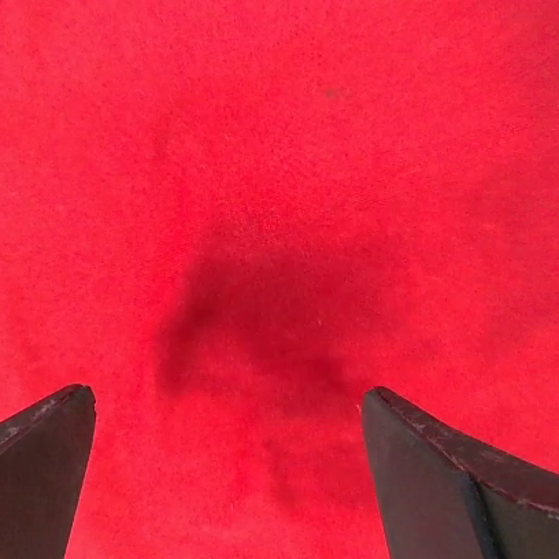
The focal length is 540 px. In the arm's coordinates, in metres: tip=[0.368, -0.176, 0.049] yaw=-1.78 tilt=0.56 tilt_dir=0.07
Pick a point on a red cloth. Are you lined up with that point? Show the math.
Red cloth: at (230, 215)
Spot straight below the gripper: (241, 362)
Offset right in the picture ≈ -0.002 m
Offset up in the picture ≈ 0.047 m
Picture right, in the arm's axes = (cos(yaw), sin(yaw)) = (cos(-1.78), sin(-1.78)) = (-0.208, -0.978)
Picture up, in the arm's axes = (-sin(yaw), cos(yaw)) = (0.978, -0.208)
Move = offset right · picture right + offset up · picture up = -0.002 · (-0.208, -0.978) + 0.047 · (0.978, -0.208) = (0.046, -0.008) m
Goal = tip + move = (0.368, -0.176) + (0.046, -0.008) = (0.414, -0.184) m
Distance to move = √(0.046² + (-0.008)²) = 0.047 m
Lined up (within 0.02 m)? 0.047 ≥ 0.02, so no
